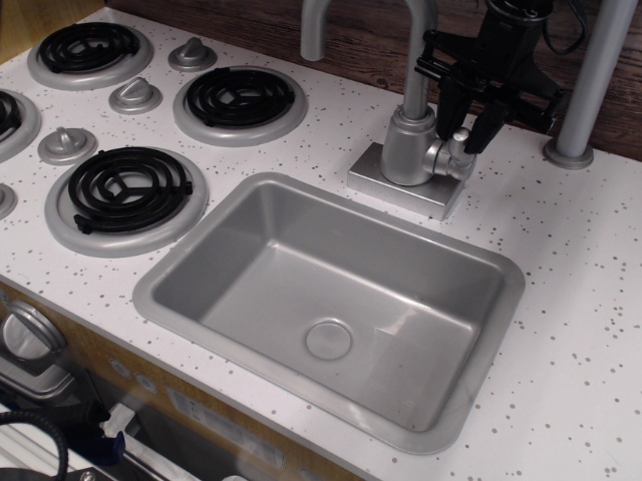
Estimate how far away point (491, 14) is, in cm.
35.7
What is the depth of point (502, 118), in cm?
40.1
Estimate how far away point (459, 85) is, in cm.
40.7
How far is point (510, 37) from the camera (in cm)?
36.6
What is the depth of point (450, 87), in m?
0.410
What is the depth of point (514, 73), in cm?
39.2
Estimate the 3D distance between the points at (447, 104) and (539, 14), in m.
0.086
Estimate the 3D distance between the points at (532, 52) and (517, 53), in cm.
4.4
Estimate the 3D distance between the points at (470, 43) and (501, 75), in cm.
3.8
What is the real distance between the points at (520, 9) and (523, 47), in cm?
2.7
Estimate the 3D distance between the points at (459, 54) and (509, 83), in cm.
3.8
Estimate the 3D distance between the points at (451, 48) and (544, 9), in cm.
6.4
